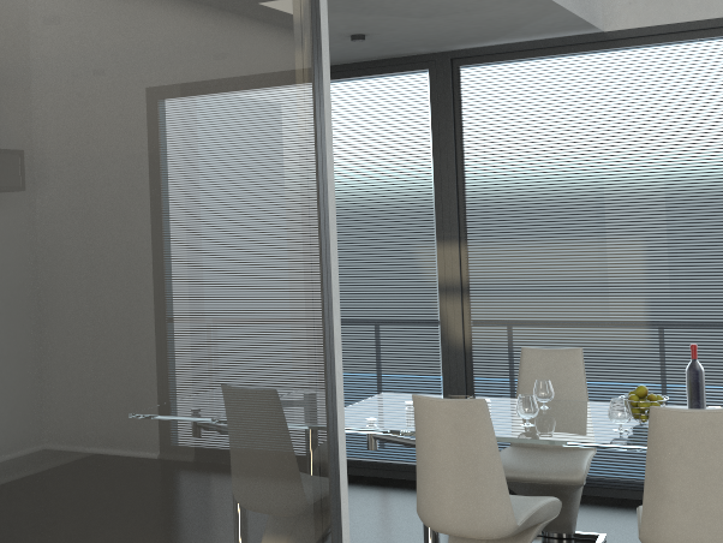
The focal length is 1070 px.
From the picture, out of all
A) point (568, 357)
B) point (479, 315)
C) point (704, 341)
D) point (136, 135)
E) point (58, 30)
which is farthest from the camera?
point (479, 315)

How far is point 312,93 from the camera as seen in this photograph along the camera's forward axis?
326 cm

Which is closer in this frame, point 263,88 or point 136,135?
point 136,135

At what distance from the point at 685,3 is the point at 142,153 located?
14.5 ft

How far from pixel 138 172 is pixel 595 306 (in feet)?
14.3

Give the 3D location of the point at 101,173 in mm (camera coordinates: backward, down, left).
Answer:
(-2339, -218, 580)

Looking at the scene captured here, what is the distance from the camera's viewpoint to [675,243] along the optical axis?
241 inches

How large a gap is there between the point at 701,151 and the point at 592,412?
6.17 ft

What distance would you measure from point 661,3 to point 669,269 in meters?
1.51

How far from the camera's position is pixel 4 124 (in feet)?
6.78

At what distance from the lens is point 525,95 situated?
6471 millimetres

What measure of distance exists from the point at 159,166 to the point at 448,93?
14.2ft

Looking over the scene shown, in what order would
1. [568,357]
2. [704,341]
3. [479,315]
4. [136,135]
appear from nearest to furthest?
1. [136,135]
2. [568,357]
3. [704,341]
4. [479,315]

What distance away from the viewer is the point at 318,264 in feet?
10.7

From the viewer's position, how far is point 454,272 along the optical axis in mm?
6709

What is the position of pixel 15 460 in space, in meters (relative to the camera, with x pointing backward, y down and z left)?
(-2.10, 0.37, 0.69)

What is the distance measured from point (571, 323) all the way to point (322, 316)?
11.2 ft

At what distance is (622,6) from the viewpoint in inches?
243

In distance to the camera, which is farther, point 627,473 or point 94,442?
point 627,473

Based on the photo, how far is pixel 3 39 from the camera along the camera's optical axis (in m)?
2.06

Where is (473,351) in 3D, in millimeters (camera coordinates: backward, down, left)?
(-6717, 491, -692)

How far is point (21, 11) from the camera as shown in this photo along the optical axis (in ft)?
6.92

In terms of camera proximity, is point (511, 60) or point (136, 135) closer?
point (136, 135)
